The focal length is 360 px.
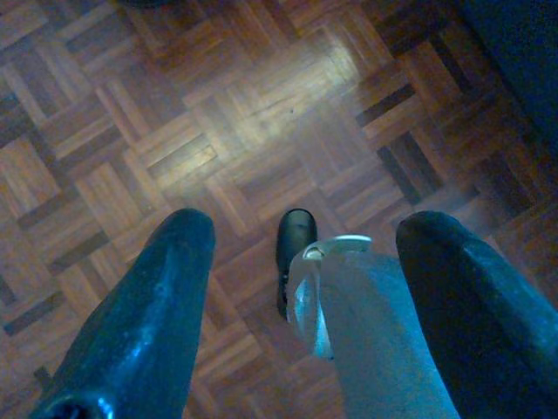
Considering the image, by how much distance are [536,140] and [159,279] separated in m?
0.800

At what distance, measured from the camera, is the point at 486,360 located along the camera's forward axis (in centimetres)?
6.3

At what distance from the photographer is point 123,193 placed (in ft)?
2.112

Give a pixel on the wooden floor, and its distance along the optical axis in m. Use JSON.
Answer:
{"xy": [261, 105], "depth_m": 0.646}

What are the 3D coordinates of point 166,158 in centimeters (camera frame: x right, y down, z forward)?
(-20.9, -9.7, 64.5)

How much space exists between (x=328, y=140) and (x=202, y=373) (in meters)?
0.492

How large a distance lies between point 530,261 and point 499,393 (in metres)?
0.746

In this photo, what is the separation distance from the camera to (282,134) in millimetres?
647

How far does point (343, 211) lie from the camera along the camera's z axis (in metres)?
0.650

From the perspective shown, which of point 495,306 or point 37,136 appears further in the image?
point 37,136

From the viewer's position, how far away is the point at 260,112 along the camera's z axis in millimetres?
646

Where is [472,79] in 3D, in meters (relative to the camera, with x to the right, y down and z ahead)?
(0.371, -0.251, 0.656)

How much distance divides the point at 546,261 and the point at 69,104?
0.952m

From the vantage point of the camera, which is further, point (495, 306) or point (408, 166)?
point (408, 166)

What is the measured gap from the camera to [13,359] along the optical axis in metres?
0.634

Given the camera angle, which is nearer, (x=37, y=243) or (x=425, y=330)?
(x=425, y=330)

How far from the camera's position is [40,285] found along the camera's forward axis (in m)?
0.639

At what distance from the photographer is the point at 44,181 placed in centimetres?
64.3
